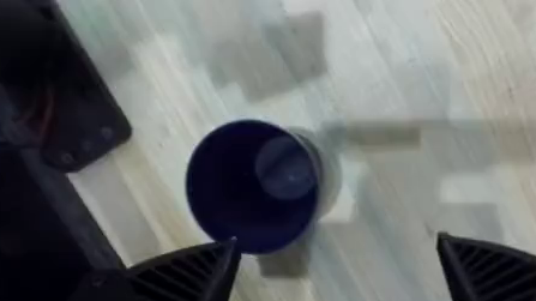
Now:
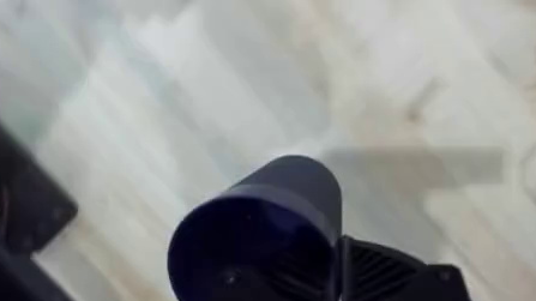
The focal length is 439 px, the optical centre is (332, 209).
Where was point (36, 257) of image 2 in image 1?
[72, 179]
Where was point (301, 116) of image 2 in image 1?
[427, 80]
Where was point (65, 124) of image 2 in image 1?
[136, 25]
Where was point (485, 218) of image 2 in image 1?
out of view
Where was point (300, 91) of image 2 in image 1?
[434, 48]
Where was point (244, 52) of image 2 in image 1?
out of view
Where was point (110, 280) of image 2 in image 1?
[152, 223]
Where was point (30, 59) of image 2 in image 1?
out of view
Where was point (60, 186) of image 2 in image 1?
[116, 100]
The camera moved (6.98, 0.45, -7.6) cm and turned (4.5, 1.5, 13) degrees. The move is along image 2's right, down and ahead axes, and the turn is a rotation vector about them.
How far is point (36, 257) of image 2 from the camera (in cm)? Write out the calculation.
In image 1: (72, 179)
Lens distortion: small
With the camera's turn undone = (72, 179) rotated by (-4.5, -1.5, -13) degrees = (59, 275)
Parallax in x = 59 - 36 = 23 px
Pixels from centre = 59 - 332 = -273 px
Depth = (focal length * move right - pixels from centre * move ahead) / parallax = (439 * 6.98 - (-273) * (-7.6)) / 23 = (3064.22 - 2074.8) / 23 = 989.42 / 23 = 43.0 cm
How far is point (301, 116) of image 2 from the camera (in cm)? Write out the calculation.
In image 1: (427, 80)
Lens distortion: small
With the camera's turn undone = (427, 80) rotated by (-4.5, -1.5, -13) degrees = (387, 101)
Parallax in x = 387 - 301 = 86 px
Pixels from centre = 387 - 332 = 55 px
Depth = (focal length * move right - pixels from centre * move ahead) / parallax = (439 * 6.98 - 55 * (-7.6)) / 86 = (3064.22 - (-418)) / 86 = 3482.22 / 86 = 40.5 cm
